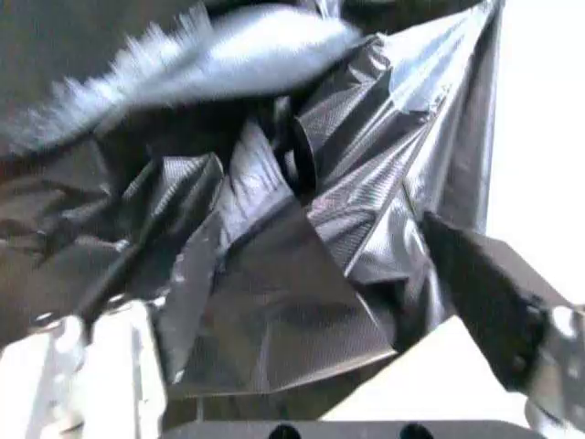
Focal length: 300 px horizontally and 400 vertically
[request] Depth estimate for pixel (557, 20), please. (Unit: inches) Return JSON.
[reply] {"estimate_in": 9}
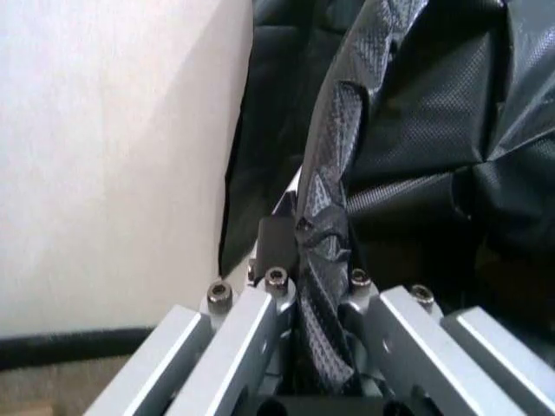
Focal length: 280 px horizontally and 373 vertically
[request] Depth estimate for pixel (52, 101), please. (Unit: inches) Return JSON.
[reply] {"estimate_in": 11}
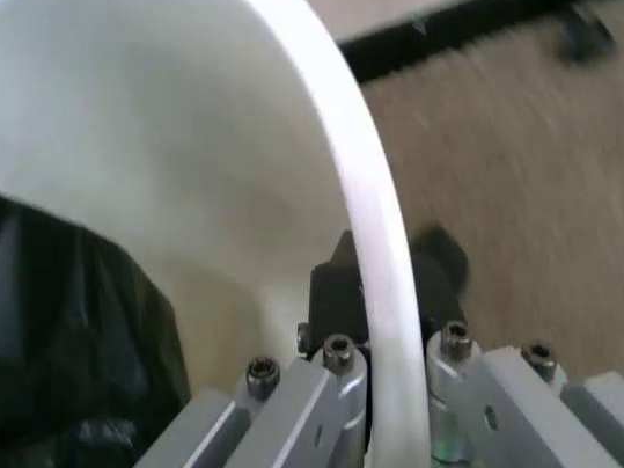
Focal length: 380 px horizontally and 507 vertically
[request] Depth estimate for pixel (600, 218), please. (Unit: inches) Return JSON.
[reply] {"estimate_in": 13}
